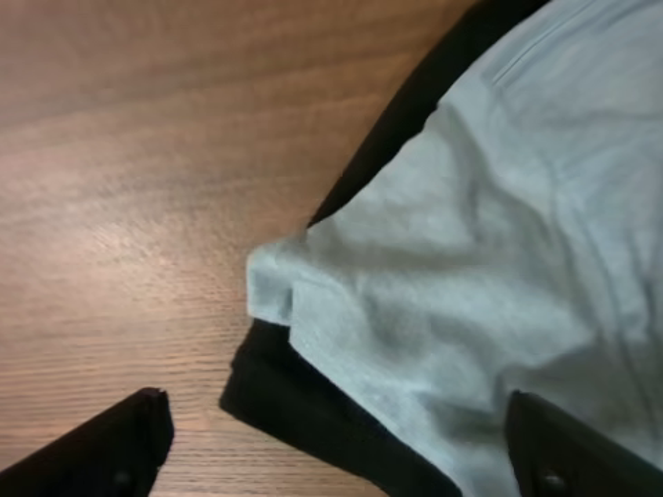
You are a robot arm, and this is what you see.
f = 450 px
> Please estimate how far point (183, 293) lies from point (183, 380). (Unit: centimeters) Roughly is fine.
About 4 cm.
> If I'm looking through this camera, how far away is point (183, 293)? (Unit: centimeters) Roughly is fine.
About 19 cm.
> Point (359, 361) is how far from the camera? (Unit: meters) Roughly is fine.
About 0.16 m.
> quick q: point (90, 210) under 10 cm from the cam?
No.
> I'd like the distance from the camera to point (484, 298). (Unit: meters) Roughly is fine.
About 0.15 m.
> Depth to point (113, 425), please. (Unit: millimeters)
About 73 mm.
